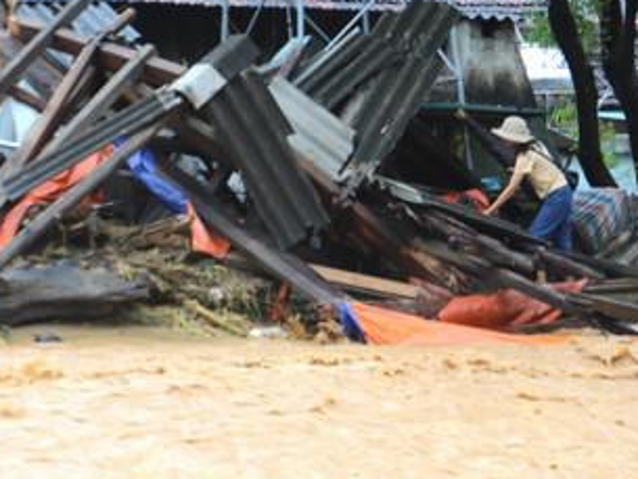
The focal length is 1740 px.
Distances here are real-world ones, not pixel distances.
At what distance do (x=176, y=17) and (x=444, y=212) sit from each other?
9.35 meters

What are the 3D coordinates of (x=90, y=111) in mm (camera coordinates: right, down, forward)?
(-1697, -949, 12891)

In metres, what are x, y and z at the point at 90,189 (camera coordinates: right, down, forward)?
(-1.63, -0.36, 12.43)

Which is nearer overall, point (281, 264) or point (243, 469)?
point (243, 469)

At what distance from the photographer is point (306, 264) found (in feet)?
44.0

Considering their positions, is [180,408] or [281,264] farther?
[281,264]

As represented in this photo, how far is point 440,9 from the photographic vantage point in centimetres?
1539

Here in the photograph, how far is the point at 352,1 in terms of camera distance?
73.6ft

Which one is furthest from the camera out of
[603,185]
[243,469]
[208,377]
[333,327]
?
[603,185]

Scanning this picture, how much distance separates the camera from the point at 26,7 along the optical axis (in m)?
20.7

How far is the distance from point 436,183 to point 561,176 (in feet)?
5.21

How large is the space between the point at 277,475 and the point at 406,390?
2524mm

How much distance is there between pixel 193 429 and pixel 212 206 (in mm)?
4929

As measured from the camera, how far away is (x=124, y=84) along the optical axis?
13108mm

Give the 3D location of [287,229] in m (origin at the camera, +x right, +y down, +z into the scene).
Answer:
(-0.24, -0.08, 13.07)

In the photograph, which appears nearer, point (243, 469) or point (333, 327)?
point (243, 469)

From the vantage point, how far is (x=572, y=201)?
15.4m

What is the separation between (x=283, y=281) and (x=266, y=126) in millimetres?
1166

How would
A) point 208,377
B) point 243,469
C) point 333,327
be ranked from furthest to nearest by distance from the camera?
point 333,327 → point 208,377 → point 243,469

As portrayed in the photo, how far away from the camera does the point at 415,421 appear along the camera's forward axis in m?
9.16

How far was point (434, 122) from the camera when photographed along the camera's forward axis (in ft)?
62.9

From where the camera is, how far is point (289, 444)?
8315mm

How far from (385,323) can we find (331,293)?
474mm
